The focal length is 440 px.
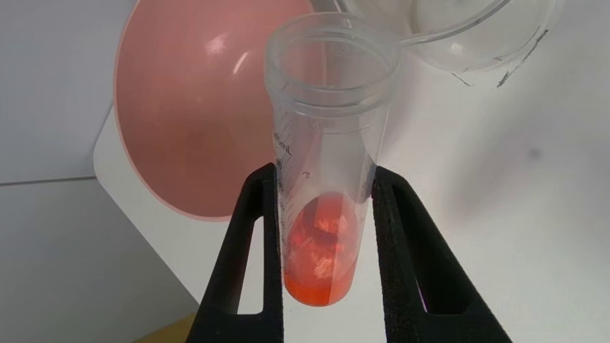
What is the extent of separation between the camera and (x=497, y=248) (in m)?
0.245

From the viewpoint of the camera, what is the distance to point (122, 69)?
0.899ft

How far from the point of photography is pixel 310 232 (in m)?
0.127

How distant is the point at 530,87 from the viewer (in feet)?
0.767

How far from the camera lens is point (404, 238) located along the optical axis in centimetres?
9.8

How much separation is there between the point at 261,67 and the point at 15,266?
1.089 feet

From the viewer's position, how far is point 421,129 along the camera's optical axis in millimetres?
262

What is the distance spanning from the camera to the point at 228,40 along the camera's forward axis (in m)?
0.298

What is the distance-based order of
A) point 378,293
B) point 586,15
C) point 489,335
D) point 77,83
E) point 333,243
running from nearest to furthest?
point 489,335 → point 333,243 → point 586,15 → point 378,293 → point 77,83

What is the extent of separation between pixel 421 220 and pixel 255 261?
236 millimetres

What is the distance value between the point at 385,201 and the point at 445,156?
0.517 feet

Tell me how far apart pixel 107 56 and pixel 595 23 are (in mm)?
329

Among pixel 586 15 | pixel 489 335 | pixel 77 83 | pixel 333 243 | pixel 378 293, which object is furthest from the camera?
pixel 77 83

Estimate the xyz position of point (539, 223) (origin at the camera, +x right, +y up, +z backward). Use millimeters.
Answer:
(125, -28, -235)

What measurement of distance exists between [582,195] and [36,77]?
0.360 metres

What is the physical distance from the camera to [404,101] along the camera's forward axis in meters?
0.266

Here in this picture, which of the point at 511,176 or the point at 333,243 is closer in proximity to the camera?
the point at 333,243

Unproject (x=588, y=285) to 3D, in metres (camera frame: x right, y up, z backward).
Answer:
(0.147, -0.059, -0.226)

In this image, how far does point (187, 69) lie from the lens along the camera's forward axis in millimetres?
300

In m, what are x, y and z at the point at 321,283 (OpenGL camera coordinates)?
(0.005, -0.036, -0.140)

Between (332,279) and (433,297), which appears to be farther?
(332,279)

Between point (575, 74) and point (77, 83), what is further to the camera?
point (77, 83)
